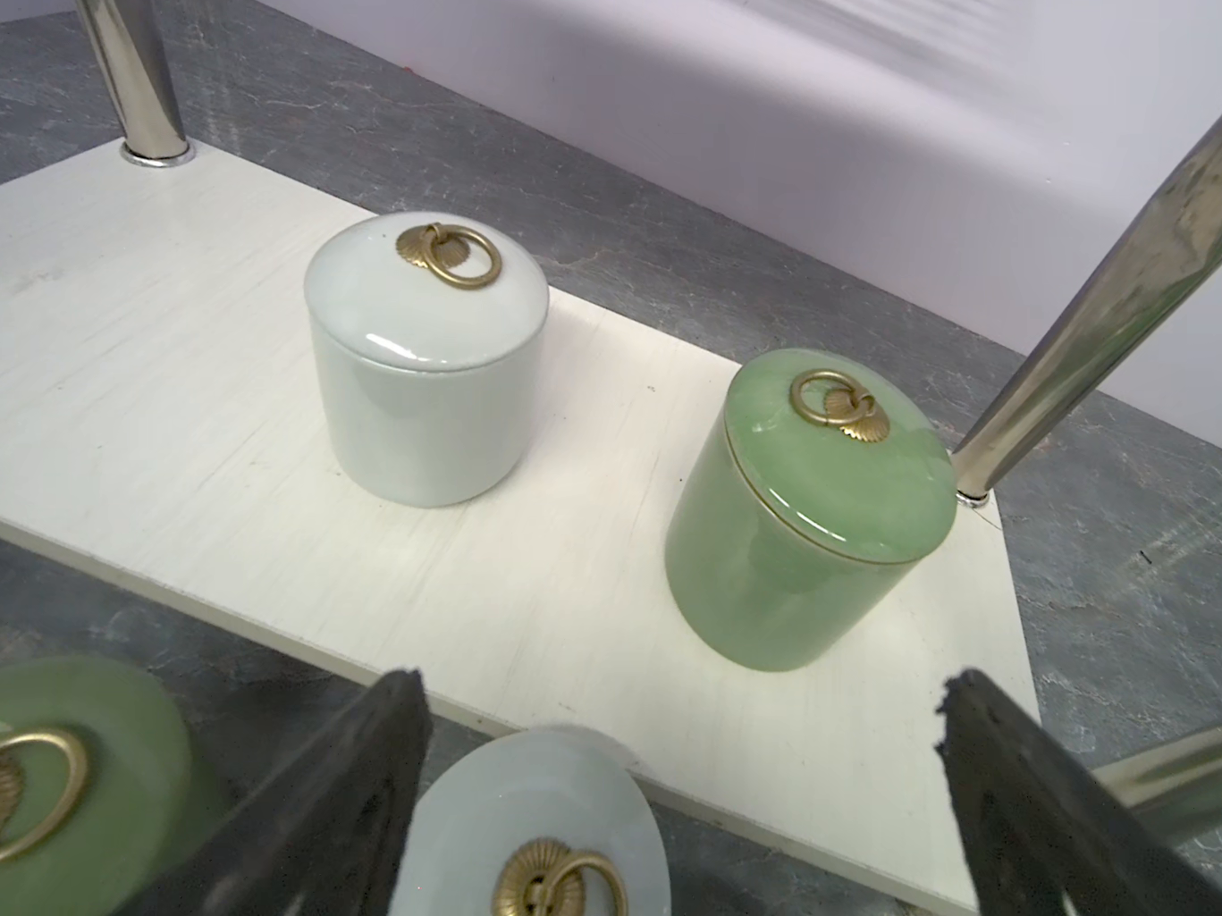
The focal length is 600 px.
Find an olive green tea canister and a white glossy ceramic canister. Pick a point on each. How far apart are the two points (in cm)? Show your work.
Olive green tea canister: at (818, 500), depth ≈ 17.3 cm
White glossy ceramic canister: at (425, 336), depth ≈ 18.1 cm
Offset across the image ≈ 12.5 cm
Depth offset = 18.1 - 17.3 = 0.8 cm
Straight-line distance = sqrt(offset across the image^2 + depth offset^2) = sqrt(12.5^2 + 0.8^2) = 12.5 cm
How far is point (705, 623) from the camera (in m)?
0.221
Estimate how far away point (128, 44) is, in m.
0.256
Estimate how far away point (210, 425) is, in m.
0.228
